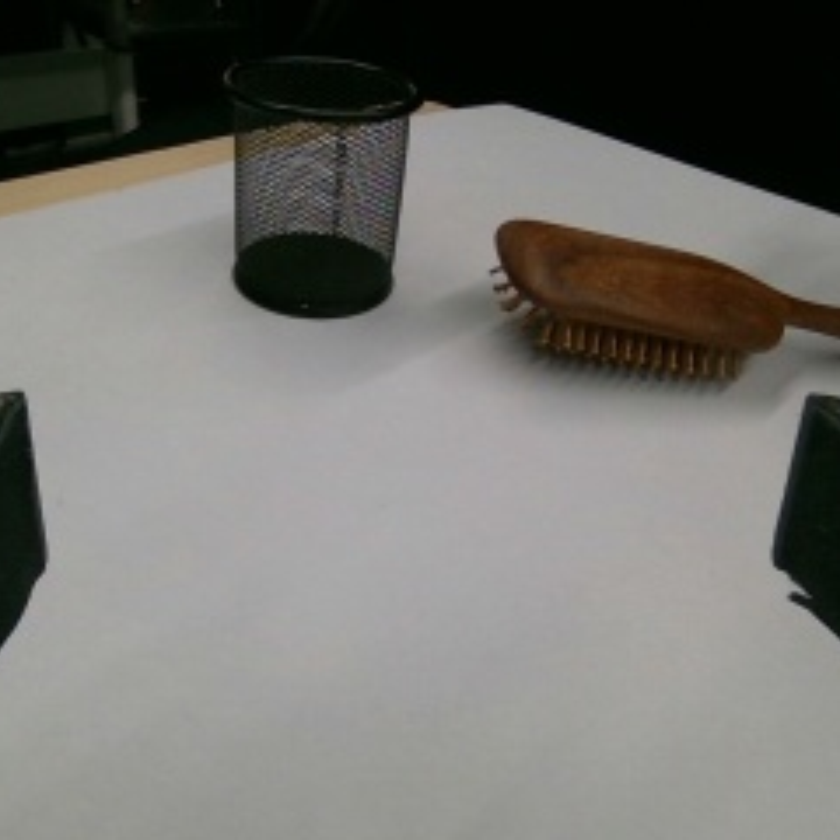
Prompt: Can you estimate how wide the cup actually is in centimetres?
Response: 7.5

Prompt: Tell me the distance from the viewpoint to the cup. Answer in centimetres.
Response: 32.8

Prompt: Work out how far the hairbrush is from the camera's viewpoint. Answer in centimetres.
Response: 32.2

